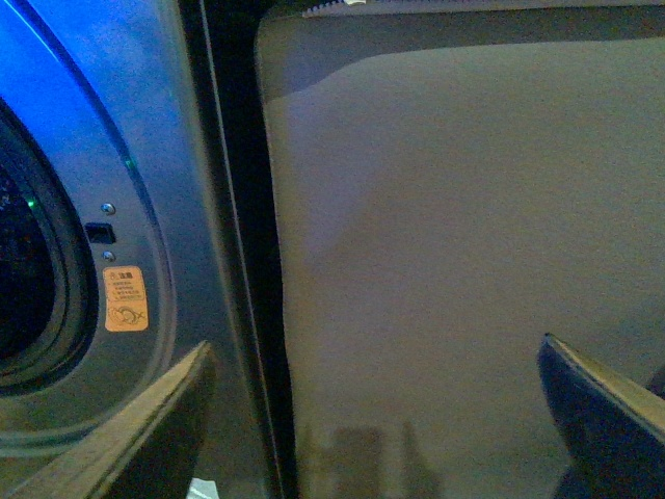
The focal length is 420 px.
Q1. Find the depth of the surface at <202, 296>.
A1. 30.4 cm.

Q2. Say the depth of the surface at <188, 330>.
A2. 32.3 cm.

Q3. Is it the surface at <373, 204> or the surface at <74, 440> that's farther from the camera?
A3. The surface at <74, 440>.

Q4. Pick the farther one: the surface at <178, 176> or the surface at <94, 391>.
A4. The surface at <94, 391>.

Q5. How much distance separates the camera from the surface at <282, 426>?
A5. 41.7 cm.

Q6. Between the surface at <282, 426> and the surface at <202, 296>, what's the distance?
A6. 18.8 cm.

